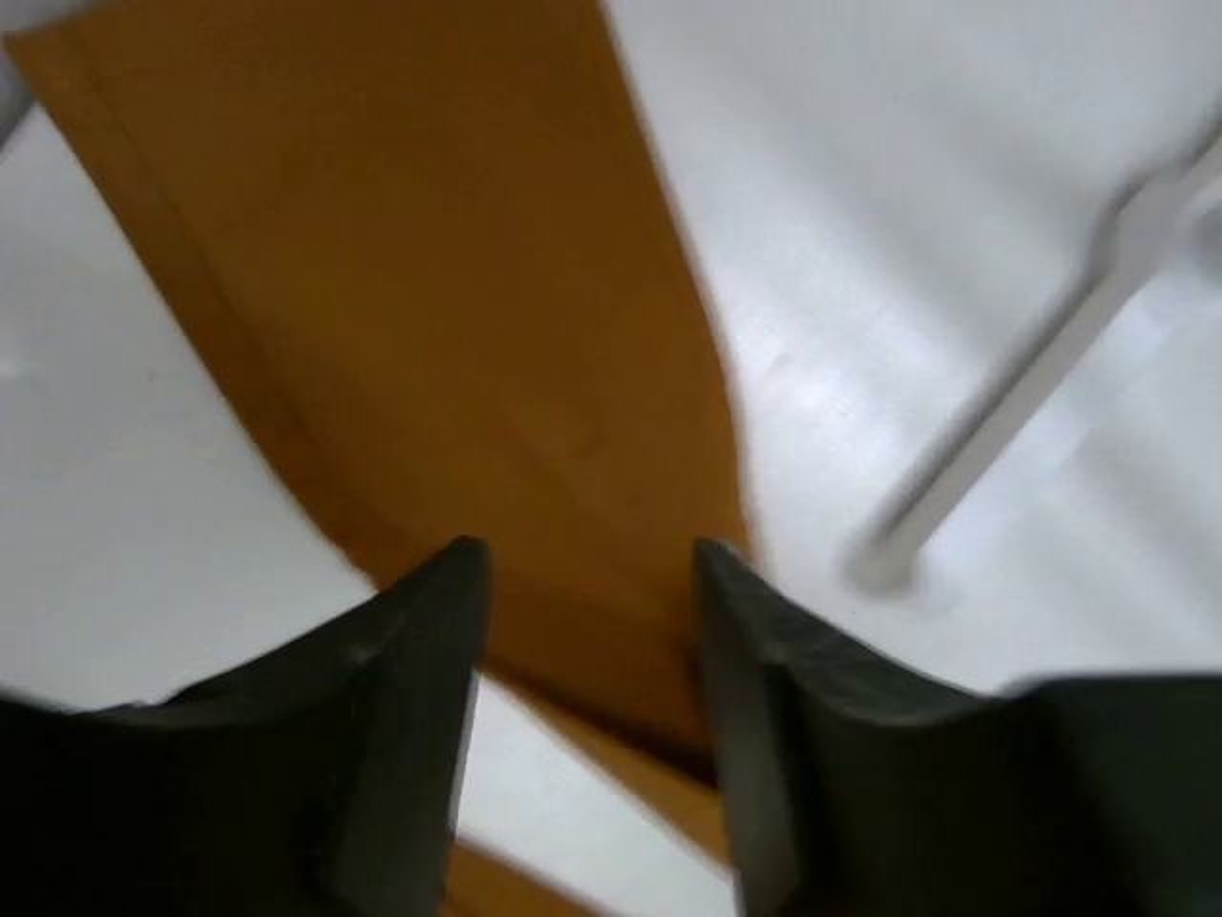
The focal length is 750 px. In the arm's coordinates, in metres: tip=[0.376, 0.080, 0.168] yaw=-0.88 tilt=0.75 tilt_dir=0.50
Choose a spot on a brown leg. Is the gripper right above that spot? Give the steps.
Brown leg: pixel (440, 287)
Going straight down, the gripper lands at: (535, 457)
Offset right in the picture ≈ -0.033 m
Offset up in the picture ≈ 0.062 m
Picture right, in the arm's axes = (cos(yaw), sin(yaw)) = (cos(-0.88), sin(-0.88)) = (0.637, -0.771)
Picture up, in the arm's axes = (-sin(yaw), cos(yaw)) = (0.771, 0.637)
Move = offset right × picture right + offset up × picture up = -0.033 × (0.637, -0.771) + 0.062 × (0.771, 0.637) = (0.027, 0.065) m
New position = tip + move = (0.376, 0.080) + (0.027, 0.065) = (0.403, 0.145) m
Length of the move = √(0.027² + 0.065²) = 0.070 m
Lined up (within 0.02 m)? 0.070 ≥ 0.02, so no
